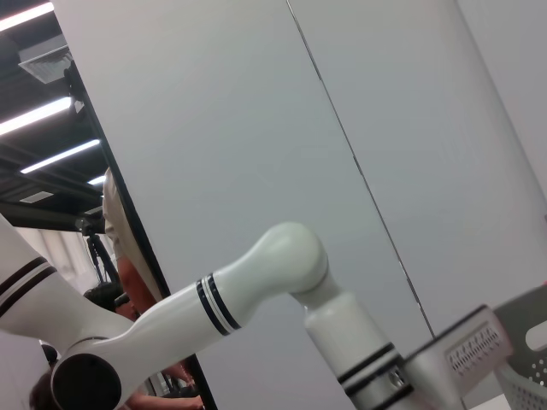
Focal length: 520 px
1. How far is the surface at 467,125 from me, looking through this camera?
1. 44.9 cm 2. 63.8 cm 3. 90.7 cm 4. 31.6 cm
3
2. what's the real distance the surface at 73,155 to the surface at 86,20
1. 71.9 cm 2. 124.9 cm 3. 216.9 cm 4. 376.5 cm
4
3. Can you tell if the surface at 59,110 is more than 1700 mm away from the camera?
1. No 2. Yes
2
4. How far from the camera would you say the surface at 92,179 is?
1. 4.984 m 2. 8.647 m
1
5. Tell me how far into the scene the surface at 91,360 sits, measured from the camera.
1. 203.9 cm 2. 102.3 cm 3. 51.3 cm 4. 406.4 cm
3
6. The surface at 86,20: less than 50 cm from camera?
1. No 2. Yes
1
